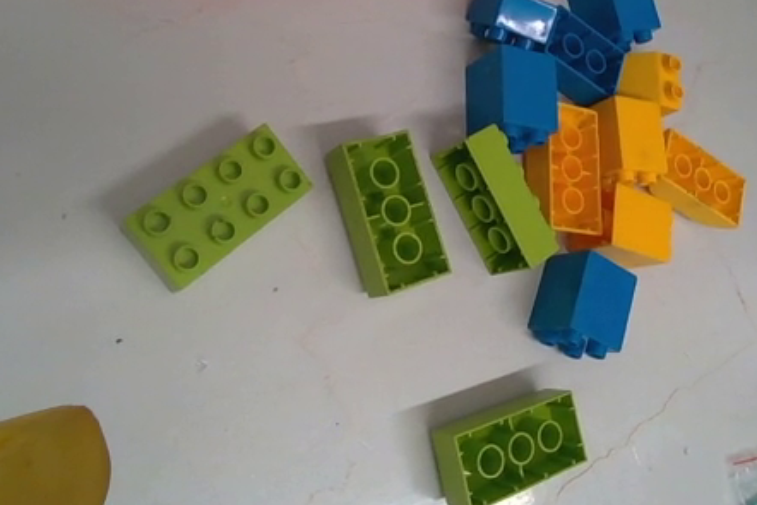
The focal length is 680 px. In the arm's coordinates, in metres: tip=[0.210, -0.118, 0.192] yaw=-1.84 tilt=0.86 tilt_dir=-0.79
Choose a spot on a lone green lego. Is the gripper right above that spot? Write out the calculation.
Lone green lego: at (509, 449)
Going straight down, the gripper lands at: (197, 401)
Error right in the picture ≈ 0.123 m
Error up in the picture ≈ -0.021 m
Picture right, in the arm's axes = (cos(yaw), sin(yaw)) = (cos(-1.84), sin(-1.84)) = (-0.266, -0.964)
Picture up, in the arm's axes = (-sin(yaw), cos(yaw)) = (0.964, -0.266)
Move = error right × picture right + error up × picture up = 0.123 × (-0.266, -0.964) + (-0.021) × (0.964, -0.266) = (-0.053, -0.113) m
Target = tip + move = (0.210, -0.118) + (-0.053, -0.113) = (0.157, -0.231) m
Length of the move = √((-0.053)² + (-0.113)²) = 0.125 m
Lined up (within 0.02 m)? 0.125 ≥ 0.02, so no
